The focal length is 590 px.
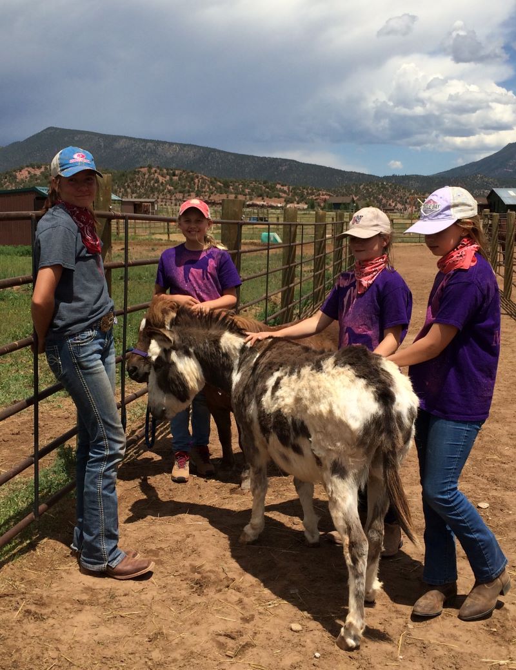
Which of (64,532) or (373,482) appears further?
(64,532)

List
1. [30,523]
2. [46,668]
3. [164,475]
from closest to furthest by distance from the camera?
[46,668] < [30,523] < [164,475]

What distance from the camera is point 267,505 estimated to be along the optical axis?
4078 millimetres

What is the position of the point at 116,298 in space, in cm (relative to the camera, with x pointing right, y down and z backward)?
(-305, -78, -1276)

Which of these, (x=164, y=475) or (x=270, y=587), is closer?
(x=270, y=587)

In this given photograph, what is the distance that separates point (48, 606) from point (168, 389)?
1.31 metres

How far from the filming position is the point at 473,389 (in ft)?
8.84

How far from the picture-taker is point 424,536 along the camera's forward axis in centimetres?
301

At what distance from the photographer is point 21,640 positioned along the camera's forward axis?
2580 mm

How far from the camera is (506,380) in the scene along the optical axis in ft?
23.6

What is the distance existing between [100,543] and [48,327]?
1164 millimetres

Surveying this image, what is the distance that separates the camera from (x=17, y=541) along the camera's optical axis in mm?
3379

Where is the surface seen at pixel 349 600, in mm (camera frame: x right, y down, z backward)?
(402, 1163, -2590)

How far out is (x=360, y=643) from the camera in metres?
2.61

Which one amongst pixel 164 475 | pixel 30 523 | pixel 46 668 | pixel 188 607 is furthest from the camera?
pixel 164 475

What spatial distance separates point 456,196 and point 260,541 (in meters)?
2.24

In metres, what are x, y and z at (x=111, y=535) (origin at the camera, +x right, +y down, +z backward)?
(-0.77, 1.05, -3.11)

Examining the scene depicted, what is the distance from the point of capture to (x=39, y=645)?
2553 millimetres

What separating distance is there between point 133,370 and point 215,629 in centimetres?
158

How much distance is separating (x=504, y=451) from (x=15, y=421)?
14.1 feet

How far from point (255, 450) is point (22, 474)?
2.10 metres

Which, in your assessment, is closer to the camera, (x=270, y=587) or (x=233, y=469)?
(x=270, y=587)

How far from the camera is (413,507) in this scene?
400 cm
